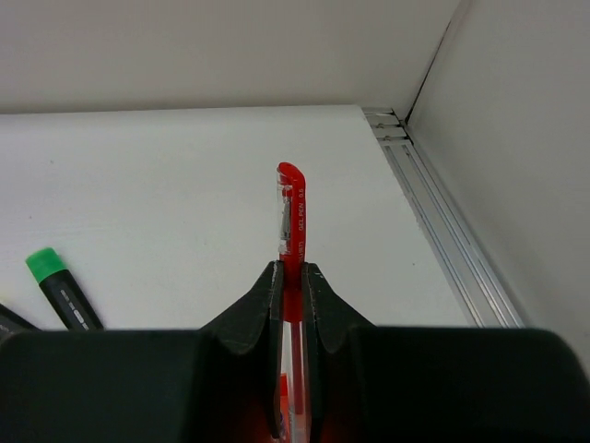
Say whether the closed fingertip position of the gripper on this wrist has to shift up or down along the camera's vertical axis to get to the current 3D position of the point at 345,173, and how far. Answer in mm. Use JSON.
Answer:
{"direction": "up", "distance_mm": 83}

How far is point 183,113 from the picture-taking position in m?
0.515

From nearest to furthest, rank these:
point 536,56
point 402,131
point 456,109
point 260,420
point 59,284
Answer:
point 260,420 → point 59,284 → point 536,56 → point 456,109 → point 402,131

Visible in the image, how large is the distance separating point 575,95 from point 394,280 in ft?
0.878

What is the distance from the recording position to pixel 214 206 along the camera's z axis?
1.414ft

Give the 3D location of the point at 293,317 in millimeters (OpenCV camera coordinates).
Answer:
(1, 37, 137)

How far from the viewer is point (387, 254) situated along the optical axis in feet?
1.406

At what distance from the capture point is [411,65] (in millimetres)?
562

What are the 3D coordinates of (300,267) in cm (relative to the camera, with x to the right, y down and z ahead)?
(0.3, 1.8, 13.9)

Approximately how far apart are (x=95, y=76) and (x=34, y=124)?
0.327ft

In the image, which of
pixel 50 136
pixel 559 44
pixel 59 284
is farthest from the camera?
pixel 50 136

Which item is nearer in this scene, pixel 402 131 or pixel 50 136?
pixel 50 136

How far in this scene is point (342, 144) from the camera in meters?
0.527

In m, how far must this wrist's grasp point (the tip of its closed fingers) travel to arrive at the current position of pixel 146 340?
0.116

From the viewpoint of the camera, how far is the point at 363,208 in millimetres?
464

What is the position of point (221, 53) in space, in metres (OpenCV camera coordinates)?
(-0.093, -0.221, 0.479)

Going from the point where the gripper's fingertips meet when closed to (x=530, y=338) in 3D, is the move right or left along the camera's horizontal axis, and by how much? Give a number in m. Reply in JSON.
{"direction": "right", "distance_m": 0.022}

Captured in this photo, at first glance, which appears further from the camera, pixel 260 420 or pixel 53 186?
pixel 53 186

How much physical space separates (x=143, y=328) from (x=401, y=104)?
1.735 feet

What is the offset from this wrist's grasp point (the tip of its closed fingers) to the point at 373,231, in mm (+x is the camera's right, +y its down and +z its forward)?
(100, -7, 296)

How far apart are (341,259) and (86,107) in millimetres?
405

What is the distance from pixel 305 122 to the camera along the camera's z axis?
543 mm

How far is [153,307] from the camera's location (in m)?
0.351

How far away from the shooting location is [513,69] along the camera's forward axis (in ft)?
1.421

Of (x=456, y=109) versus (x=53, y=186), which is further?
(x=456, y=109)

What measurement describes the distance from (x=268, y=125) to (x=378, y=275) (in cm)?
26.6

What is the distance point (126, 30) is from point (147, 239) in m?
0.253
